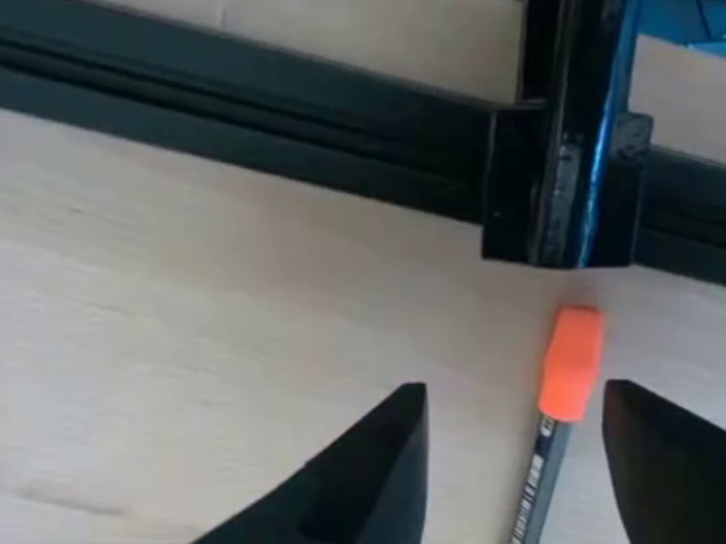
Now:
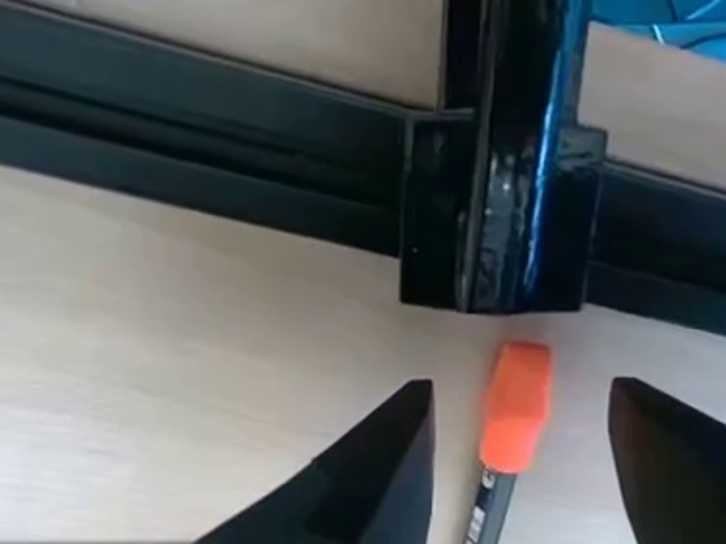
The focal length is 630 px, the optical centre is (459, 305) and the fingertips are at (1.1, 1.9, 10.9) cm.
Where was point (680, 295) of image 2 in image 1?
[719, 258]
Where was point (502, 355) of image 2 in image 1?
[559, 316]
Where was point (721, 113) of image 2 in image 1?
out of view
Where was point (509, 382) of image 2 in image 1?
[565, 340]
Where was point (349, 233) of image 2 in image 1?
[442, 205]
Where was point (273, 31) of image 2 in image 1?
[378, 46]
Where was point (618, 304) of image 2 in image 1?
[663, 266]
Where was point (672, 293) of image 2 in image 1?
[713, 257]
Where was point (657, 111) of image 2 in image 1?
[694, 104]
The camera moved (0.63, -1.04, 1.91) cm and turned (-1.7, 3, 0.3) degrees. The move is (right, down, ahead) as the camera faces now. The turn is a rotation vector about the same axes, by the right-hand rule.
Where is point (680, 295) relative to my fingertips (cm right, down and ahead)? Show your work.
Same point in image 1: (719, 258)
Lens distortion: small
Without the rotation = (719, 258) rotated by (1.7, -3, -0.3) degrees = (682, 239)
Disparity in y = 239 - 295 = -56 px
Pixels from centre = 239 - 305 = -66 px
Depth = (focal length · move down - pixels from centre · move ahead) / disparity = (630 · (-1.04) - (-66) · 1.91) / (-56) = (-655.2 - (-126.06)) / (-56) = -529.14 / (-56) = 9.4 cm
Right of the camera = (x - centre x) · depth / focal length = (680 - 459) · 9.4 / 630 = 3.3 cm
Down from the camera = (y - centre y) · depth / focal length = (295 - 305) · 9.4 / 630 = -0.1 cm
Offset = (right, down, depth) - fingertips = (3.3, -0.1, 9.4) - (1.1, 1.9, 10.9) = (2.2, -2.0, -1.5) cm
Between the fingers? no
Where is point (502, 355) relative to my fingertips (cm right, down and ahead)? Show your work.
Same point in image 1: (559, 316)
Lens distortion: small
Without the rotation = (559, 316) rotated by (1.7, -3, -0.3) degrees = (525, 297)
Disparity in y = 297 - 355 = -58 px
Pixels from centre = 297 - 305 = -8 px
Depth = (focal length · move down - pixels from centre · move ahead) / disparity = (630 · (-1.04) - (-8) · 1.91) / (-58) = (-655.2 - (-15.28)) / (-58) = -639.92 / (-58) = 11.0 cm
Right of the camera = (x - centre x) · depth / focal length = (502 - 459) · 11.0 / 630 = 0.8 cm
Down from the camera = (y - centre y) · depth / focal length = (355 - 305) · 11.0 / 630 = 0.9 cm
Offset = (right, down, depth) - fingertips = (0.8, 0.9, 11.0) - (1.1, 1.9, 10.9) = (-0.3, -1.0, 0.1) cm
Between the fingers? yes
